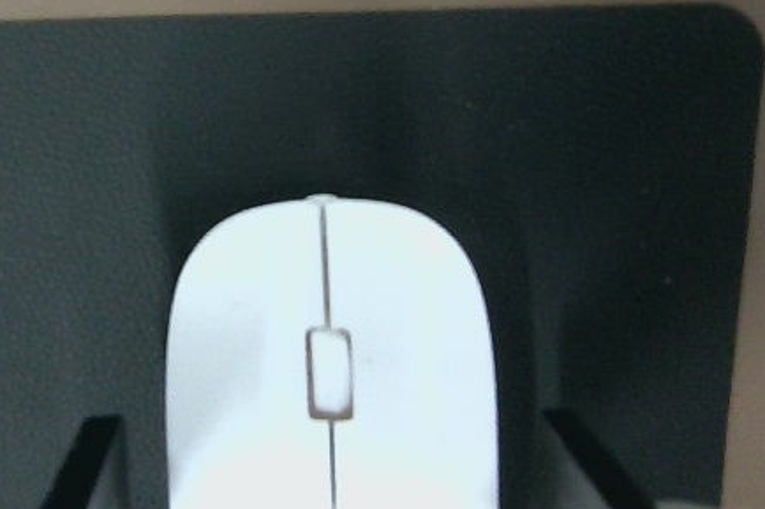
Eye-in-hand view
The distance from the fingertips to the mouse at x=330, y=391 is 2.6 centimeters.
